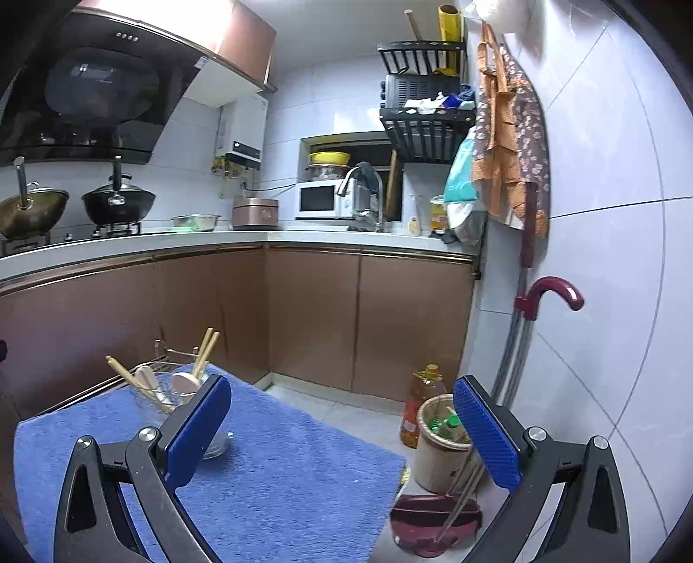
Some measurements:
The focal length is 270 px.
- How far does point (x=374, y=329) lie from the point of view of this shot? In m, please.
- It's about 1.097 m away.
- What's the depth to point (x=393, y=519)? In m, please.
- Maybe 0.566 m.
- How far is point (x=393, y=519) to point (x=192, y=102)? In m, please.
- Straight line: 2.144 m.
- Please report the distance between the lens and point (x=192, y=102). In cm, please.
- Roughly 105.9 cm from the viewpoint.
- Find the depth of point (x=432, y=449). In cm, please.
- 66.3 cm or so.
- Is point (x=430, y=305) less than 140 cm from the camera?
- yes
